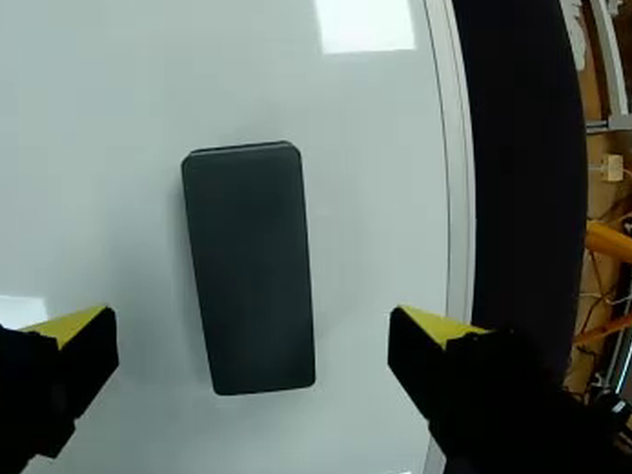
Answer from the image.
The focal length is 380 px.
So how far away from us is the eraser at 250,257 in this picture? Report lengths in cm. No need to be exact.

15 cm

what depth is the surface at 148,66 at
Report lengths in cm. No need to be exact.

16 cm

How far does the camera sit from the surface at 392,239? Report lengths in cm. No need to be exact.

20 cm

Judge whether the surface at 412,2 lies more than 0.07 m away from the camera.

yes

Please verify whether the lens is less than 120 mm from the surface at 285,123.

no

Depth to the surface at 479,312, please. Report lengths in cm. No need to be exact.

22 cm

